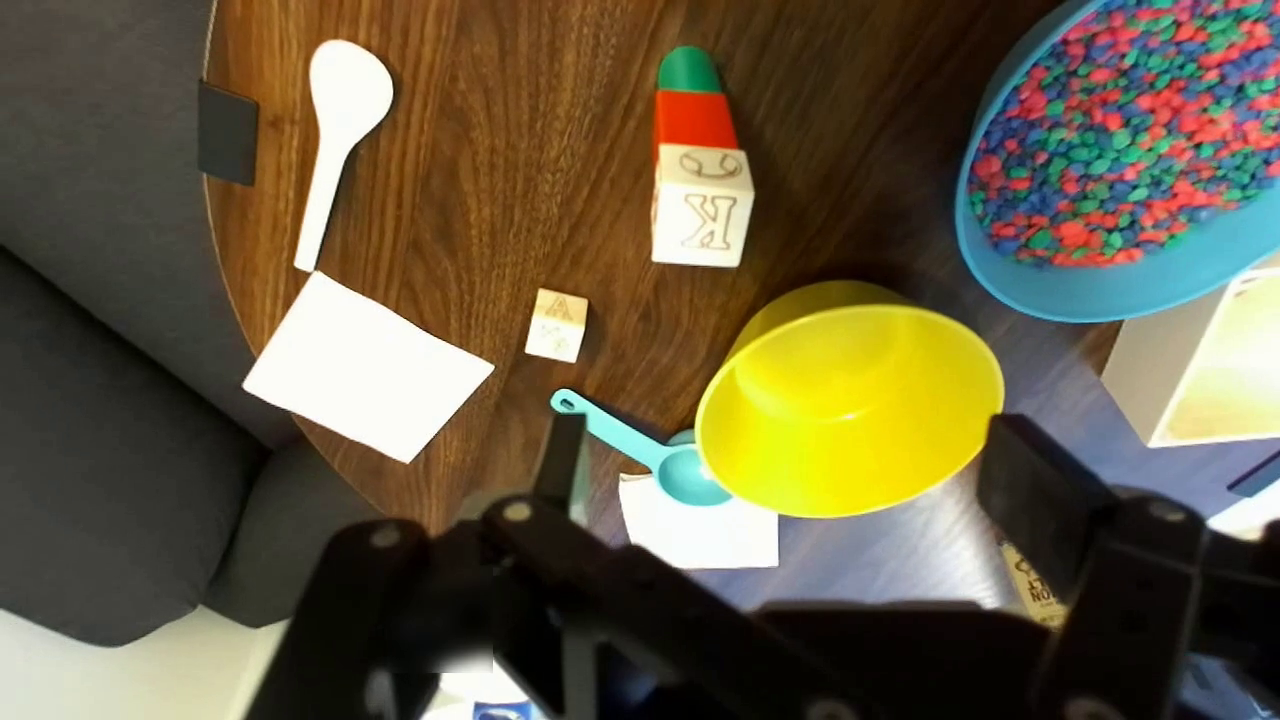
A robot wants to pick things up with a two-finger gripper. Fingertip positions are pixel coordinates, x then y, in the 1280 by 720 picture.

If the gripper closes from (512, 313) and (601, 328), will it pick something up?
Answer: Yes

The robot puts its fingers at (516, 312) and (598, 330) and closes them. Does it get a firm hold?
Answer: Yes

